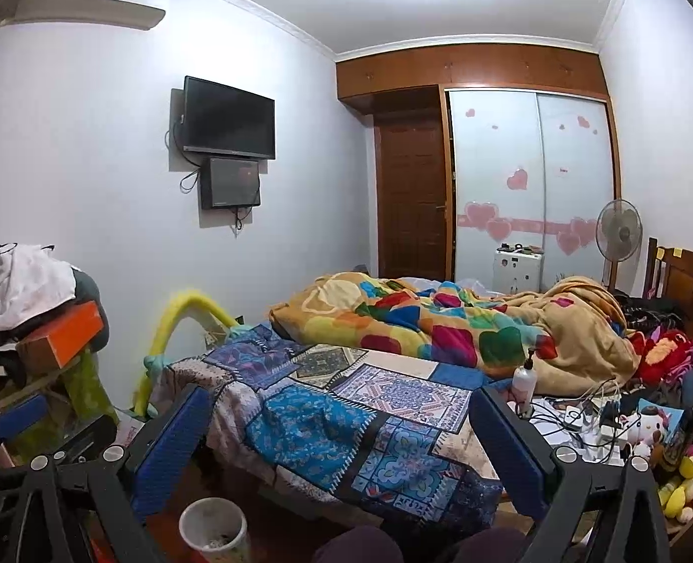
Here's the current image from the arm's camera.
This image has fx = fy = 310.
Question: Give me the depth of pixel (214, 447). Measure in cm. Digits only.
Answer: 63.9

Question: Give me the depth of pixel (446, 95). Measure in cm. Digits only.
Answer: 218.4

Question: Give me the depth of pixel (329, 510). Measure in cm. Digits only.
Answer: 50.8

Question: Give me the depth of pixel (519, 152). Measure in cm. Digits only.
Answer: 204.2

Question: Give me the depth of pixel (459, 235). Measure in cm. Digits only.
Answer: 241.2

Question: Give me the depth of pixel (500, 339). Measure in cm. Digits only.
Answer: 82.3

